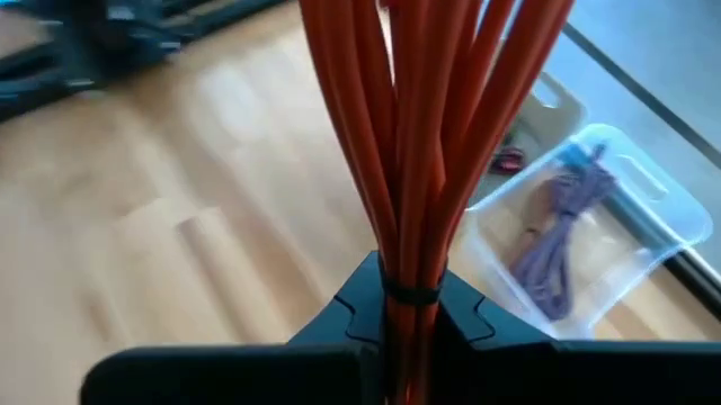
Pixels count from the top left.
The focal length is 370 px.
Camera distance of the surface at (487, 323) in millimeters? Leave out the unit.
63
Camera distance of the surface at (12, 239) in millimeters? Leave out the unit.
367
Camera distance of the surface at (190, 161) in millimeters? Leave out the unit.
413
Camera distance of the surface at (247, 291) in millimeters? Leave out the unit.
361
